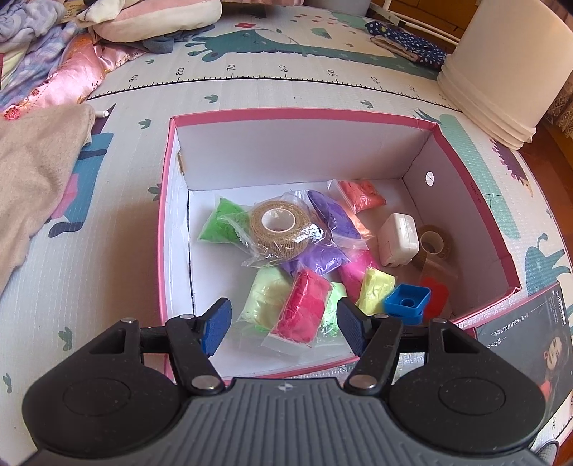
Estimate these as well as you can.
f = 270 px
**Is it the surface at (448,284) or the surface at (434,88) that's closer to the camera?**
The closer one is the surface at (448,284).

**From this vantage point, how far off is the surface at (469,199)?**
About 23 centimeters.

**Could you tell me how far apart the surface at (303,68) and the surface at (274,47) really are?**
Just about 12 centimeters.

